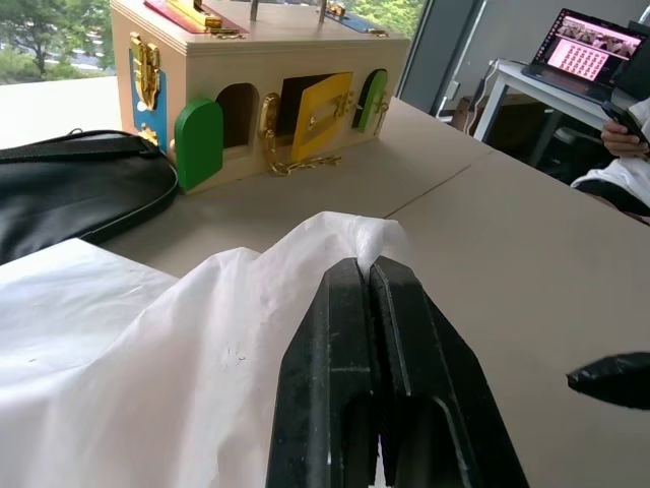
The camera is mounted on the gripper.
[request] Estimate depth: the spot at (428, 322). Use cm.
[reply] 6.8
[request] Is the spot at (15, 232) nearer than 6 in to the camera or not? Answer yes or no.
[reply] no
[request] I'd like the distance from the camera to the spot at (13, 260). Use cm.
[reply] 24.8
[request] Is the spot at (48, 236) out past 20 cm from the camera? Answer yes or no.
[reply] yes
